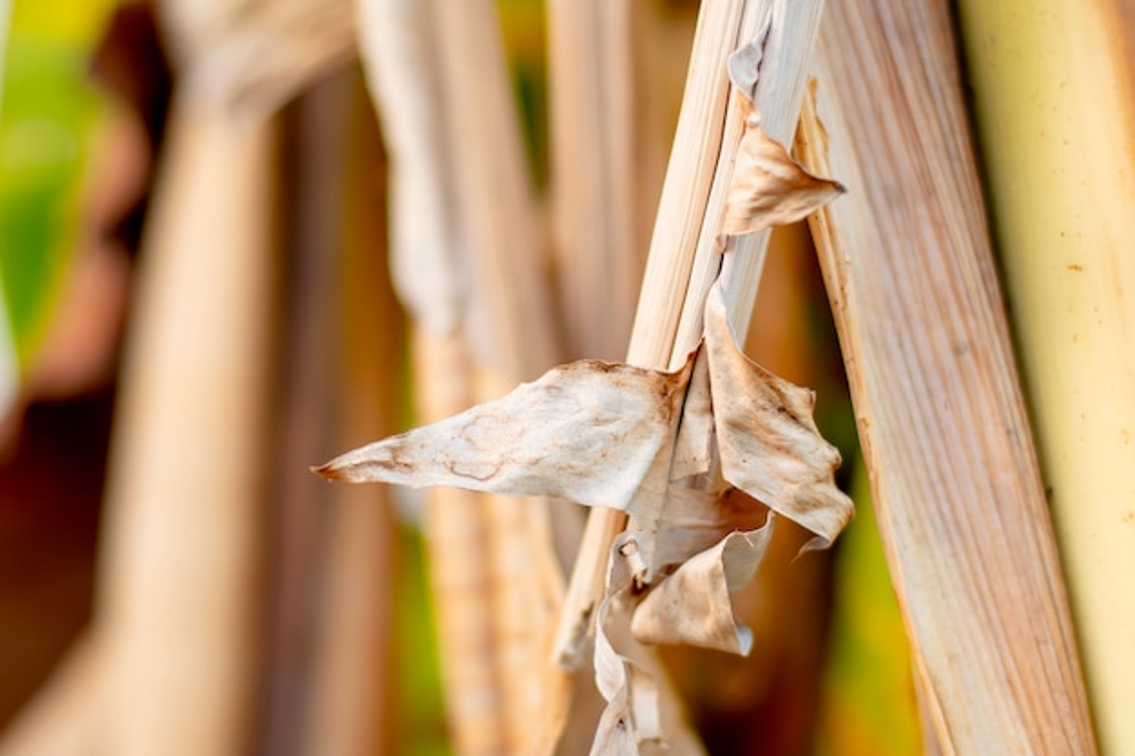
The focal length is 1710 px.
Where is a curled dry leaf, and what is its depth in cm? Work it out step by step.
Pixel: (635, 445)
Endpoints: (316, 470), (827, 445)
Span in pixels = √((827 − 316)² + (470 − 445)²) = 512 px
Actual span ≈ 14.0 cm
Depth = focal length × actual span ÷ span in pixels = 1710 × 14.0 ÷ 512 = 46.8 cm
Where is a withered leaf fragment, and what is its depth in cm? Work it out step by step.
Pixel: (544, 439)
Endpoints: (320, 472), (679, 417)
Span in pixels = √((679 − 320)² + (472 − 417)²) = 363 px
Actual span ≈ 10.0 cm
Depth = focal length × actual span ÷ span in pixels = 1710 × 10.0 ÷ 363 = 47.1 cm
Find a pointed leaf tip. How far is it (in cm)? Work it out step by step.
Pixel: (771, 185)
Endpoints: (733, 173), (825, 203)
Span in pixels = √((825 − 733)² + (203 − 173)²) = 97 px
Actual span ≈ 2.6 cm
Depth = focal length × actual span ÷ span in pixels = 1710 × 2.6 ÷ 97 = 45.8 cm
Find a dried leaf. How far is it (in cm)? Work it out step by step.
Pixel: (704, 597)
Endpoints: (644, 642), (773, 521)
Span in pixels = √((773 − 644)² + (642 − 521)²) = 177 px
Actual span ≈ 5.0 cm
Depth = focal length × actual span ÷ span in pixels = 1710 × 5.0 ÷ 177 = 48.3 cm
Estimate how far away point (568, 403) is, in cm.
46.9
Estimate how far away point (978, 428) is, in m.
0.513
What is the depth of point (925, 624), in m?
0.505
